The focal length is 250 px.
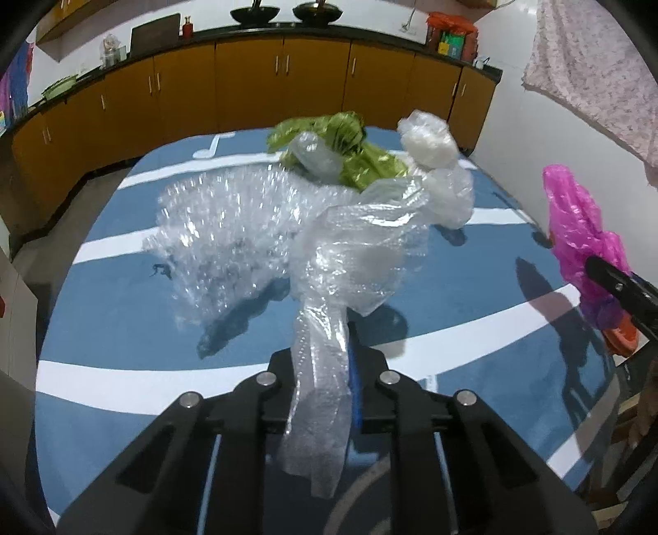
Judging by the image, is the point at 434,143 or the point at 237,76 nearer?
the point at 434,143

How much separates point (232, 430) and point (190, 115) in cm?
163.4

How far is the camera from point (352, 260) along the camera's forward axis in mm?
98

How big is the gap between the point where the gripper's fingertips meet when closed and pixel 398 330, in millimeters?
48

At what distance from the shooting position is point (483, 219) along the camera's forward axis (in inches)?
9.73

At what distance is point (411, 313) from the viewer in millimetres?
159

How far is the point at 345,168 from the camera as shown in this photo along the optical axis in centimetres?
19.3

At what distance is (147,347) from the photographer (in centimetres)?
12.3

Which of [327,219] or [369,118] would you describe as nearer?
[327,219]

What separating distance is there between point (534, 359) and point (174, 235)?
25.5 centimetres

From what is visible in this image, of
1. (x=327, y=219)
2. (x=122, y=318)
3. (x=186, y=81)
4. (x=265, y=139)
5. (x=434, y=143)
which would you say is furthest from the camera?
(x=186, y=81)

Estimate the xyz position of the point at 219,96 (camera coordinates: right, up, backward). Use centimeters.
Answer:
(-61.7, 98.2, -109.3)

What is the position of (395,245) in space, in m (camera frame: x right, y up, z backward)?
(0.026, 0.010, -0.096)

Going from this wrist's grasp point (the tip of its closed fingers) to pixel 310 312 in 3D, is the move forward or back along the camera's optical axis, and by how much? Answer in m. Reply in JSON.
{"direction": "back", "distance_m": 0.040}

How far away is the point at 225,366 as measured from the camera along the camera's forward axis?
12.5cm

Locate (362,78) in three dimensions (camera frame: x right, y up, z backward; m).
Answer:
(0.201, 1.127, -1.172)

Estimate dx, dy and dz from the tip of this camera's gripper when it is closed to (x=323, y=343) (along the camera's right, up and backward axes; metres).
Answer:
(-0.001, 0.010, 0.048)

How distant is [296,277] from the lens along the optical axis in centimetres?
10.6

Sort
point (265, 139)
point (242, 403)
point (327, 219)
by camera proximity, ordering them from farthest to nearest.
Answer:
point (265, 139)
point (327, 219)
point (242, 403)

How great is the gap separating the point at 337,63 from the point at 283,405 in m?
1.575

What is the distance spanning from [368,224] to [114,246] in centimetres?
22.7

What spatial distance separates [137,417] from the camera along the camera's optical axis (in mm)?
94

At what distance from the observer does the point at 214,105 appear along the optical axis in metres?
1.124

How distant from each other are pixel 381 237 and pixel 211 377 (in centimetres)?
11.3

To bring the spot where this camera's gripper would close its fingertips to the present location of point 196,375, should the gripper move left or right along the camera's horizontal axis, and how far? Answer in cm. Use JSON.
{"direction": "left", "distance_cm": 7.3}

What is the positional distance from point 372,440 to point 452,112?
195.8cm

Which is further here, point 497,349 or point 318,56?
point 318,56
